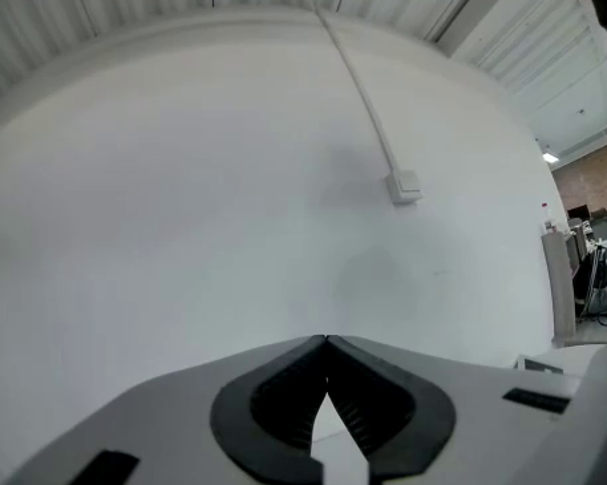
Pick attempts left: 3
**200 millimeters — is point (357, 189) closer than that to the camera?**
no

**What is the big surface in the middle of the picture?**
A white wall

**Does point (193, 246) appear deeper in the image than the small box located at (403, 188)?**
no

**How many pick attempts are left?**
3 attempts

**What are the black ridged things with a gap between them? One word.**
Fingers

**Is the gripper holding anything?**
No, the gripper isn't holding anything.

